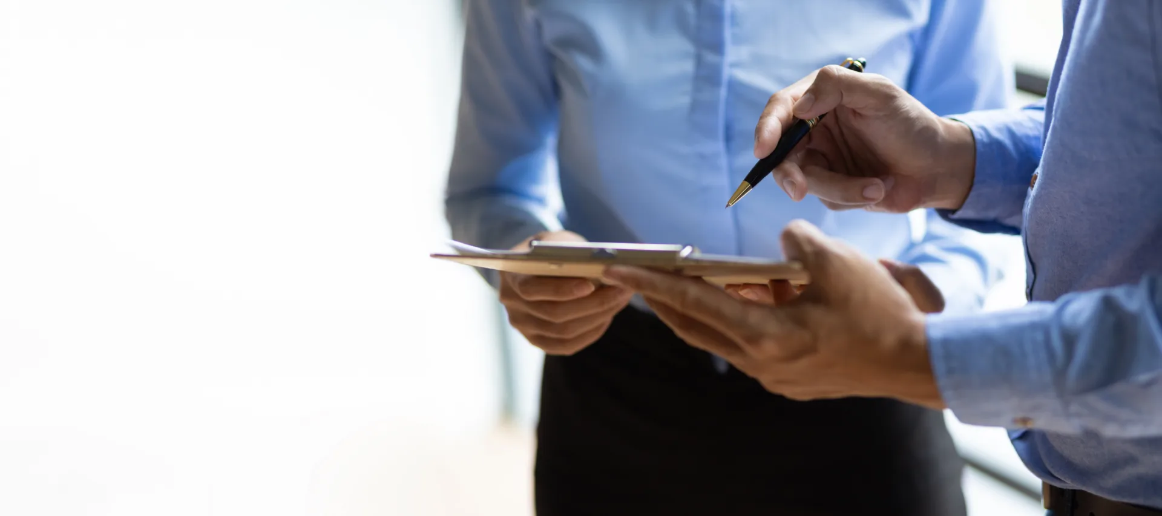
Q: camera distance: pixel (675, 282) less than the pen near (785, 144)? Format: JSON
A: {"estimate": true}
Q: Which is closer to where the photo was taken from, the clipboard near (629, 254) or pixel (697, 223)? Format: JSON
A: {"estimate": "clipboard near (629, 254)"}
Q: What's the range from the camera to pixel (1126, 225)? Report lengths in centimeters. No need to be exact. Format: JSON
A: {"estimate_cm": 66}
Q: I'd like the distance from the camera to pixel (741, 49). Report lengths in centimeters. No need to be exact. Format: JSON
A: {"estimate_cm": 96}
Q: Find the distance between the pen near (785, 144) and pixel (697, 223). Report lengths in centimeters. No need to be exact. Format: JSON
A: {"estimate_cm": 20}
